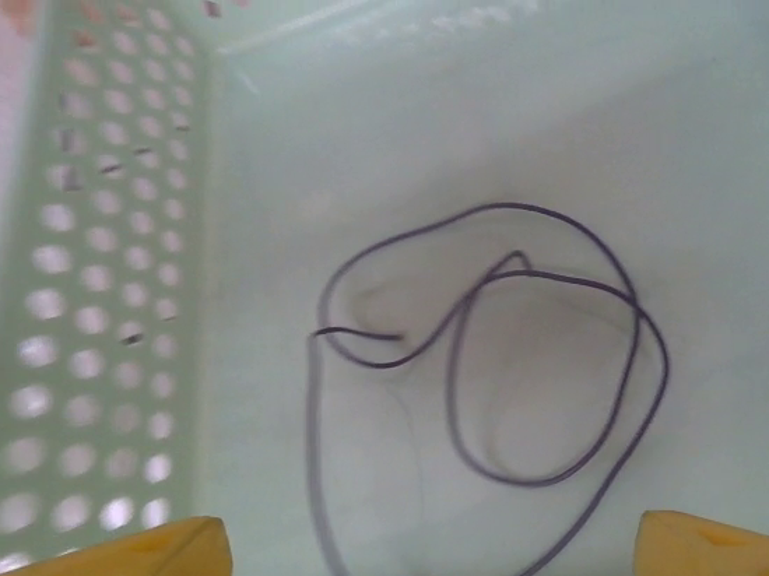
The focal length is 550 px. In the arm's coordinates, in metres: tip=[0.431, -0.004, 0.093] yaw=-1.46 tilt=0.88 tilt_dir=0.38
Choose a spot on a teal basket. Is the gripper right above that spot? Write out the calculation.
Teal basket: pixel (218, 148)
Going straight down, the gripper lands at: (513, 547)
Error right in the image ≈ -0.120 m
Error up in the image ≈ 0.171 m
Image right, in the arm's axes = (cos(yaw), sin(yaw)) = (cos(-1.46), sin(-1.46)) = (0.111, -0.994)
Image up, in the arm's axes = (-sin(yaw), cos(yaw)) = (0.994, 0.111)
Move = error right · image right + error up · image up = -0.120 · (0.111, -0.994) + 0.171 · (0.994, 0.111) = (0.157, 0.138) m
New position = tip + move = (0.431, -0.004) + (0.157, 0.138) = (0.588, 0.134) m
Length of the move = √(0.157² + 0.138²) = 0.209 m
Lined up (within 0.02 m)? 0.209 ≥ 0.02, so no
